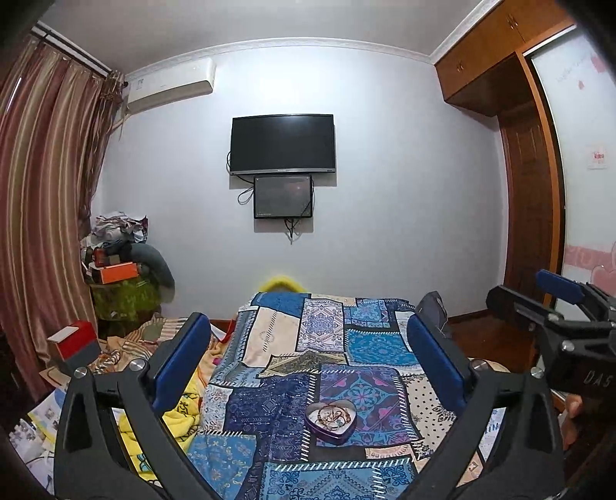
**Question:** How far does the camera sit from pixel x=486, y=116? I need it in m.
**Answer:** 1.58

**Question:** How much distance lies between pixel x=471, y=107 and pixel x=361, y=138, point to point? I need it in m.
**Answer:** 1.23

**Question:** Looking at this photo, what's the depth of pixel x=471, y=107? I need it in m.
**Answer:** 1.52

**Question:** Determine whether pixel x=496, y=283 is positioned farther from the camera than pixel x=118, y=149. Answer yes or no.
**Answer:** Yes.

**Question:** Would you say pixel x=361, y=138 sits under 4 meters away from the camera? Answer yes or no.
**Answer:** Yes.

